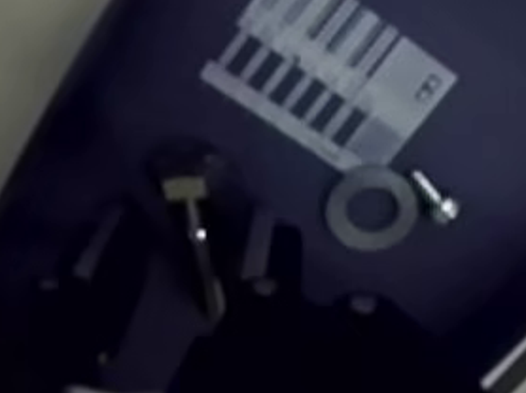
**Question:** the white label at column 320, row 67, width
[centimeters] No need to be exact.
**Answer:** Looks like 5 cm.

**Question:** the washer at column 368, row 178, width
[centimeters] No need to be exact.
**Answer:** Looks like 2 cm.

